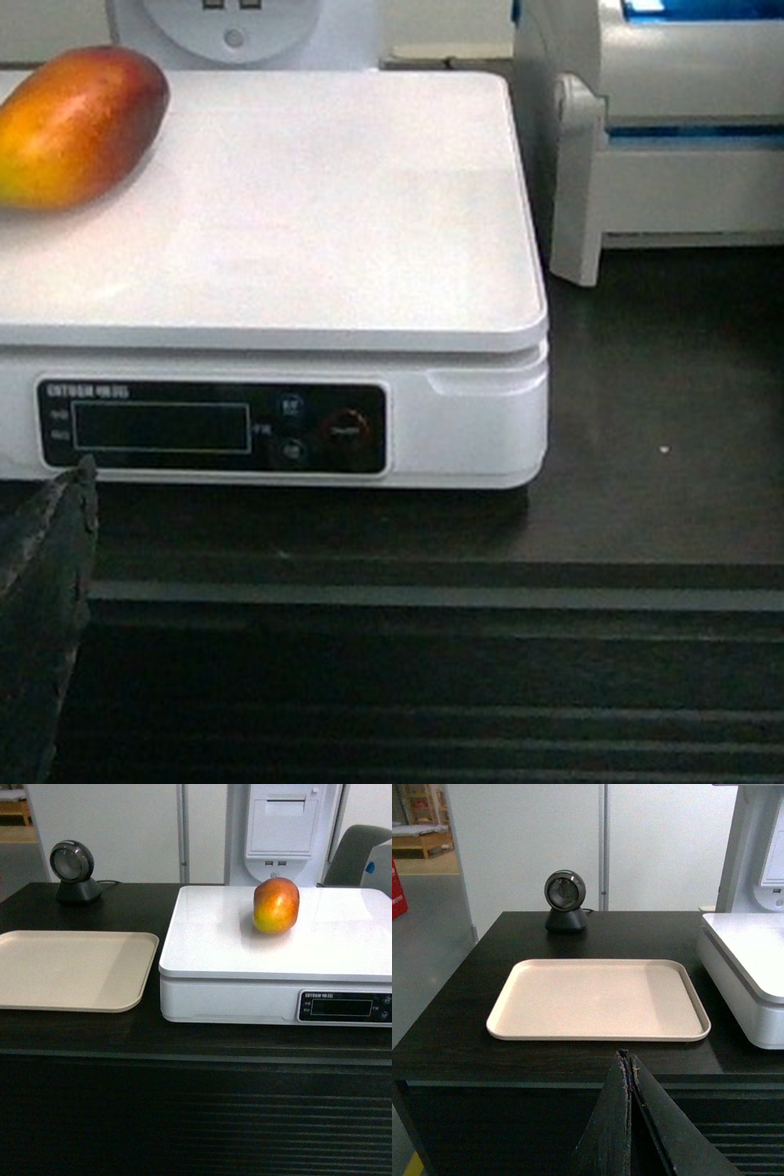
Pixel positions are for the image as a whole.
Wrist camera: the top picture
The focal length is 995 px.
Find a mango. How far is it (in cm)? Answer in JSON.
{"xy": [67, 130], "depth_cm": 41.6}
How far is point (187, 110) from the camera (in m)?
0.546
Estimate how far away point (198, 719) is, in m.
0.424
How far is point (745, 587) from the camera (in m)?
0.383
